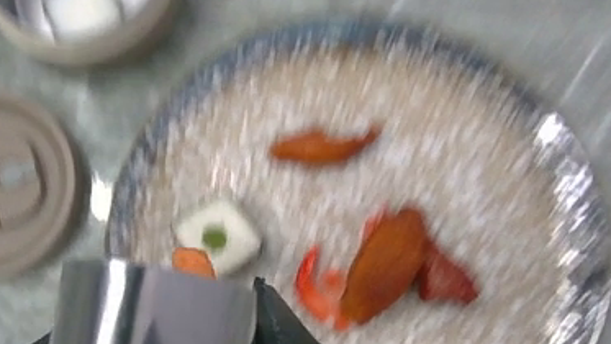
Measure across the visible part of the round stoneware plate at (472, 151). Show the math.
True size ≈ 26.4 cm
Opposite edges: (175, 93), (605, 310)
Size in the image = √((605 − 175)² + (310 − 93)²) = 482 px
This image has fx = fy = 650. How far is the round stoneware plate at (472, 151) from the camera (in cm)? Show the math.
Distance = focal length × true size / size in the image = 650 × 26.4 / 482 = 35.6 cm
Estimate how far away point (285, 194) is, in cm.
37.5
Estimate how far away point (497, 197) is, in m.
0.365
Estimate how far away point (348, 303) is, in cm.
34.6
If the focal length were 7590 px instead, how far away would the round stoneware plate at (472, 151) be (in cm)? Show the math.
Distance = focal length × true size / size in the image = 7590 × 26.4 / 482 = 415.7 cm
